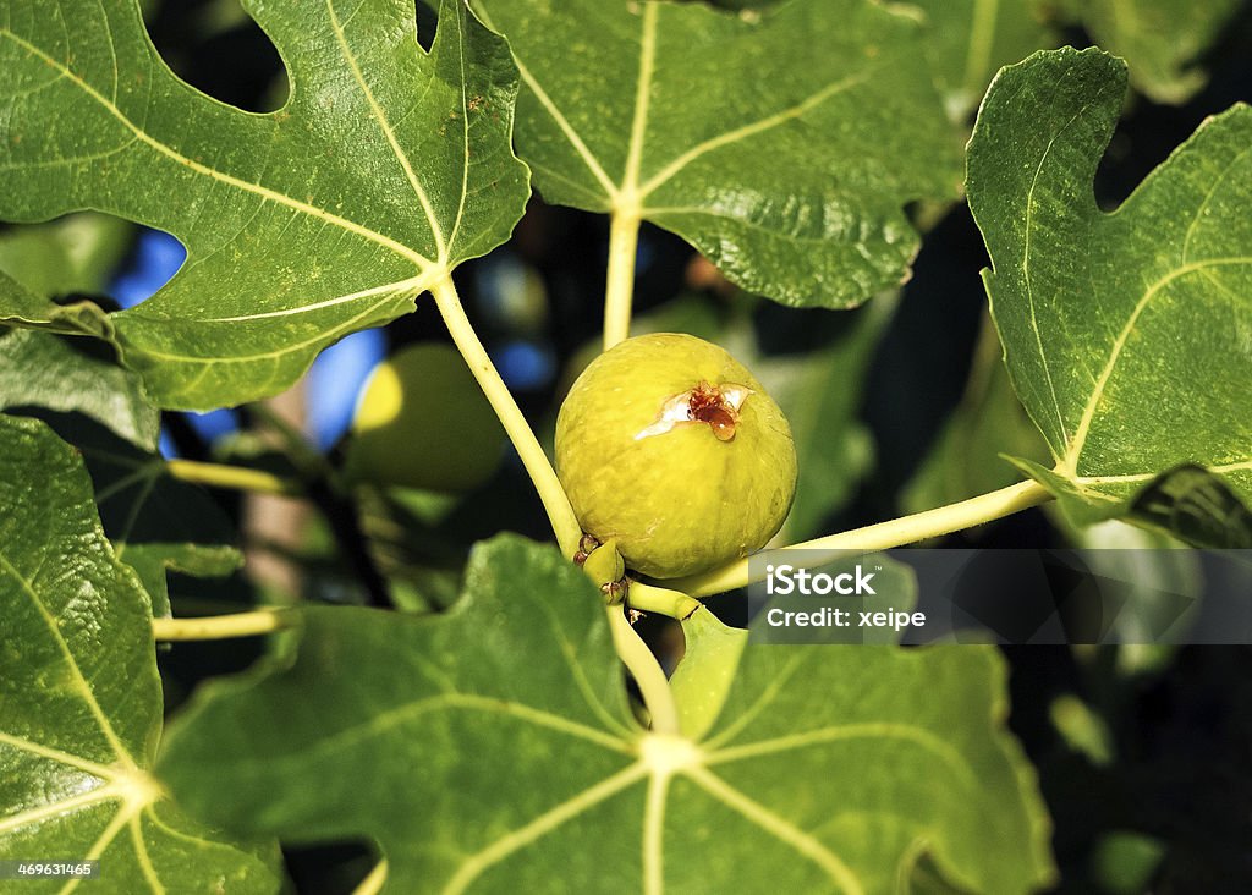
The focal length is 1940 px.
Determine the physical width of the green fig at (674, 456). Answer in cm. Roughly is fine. Probably around 5 cm.
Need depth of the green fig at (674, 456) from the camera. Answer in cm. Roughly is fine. Roughly 35 cm from the viewpoint.
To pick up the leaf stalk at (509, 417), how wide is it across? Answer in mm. roughly 4 mm
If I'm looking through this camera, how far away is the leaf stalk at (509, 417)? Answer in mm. Around 379 mm.
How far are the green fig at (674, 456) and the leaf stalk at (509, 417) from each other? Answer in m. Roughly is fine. Around 0.04 m.
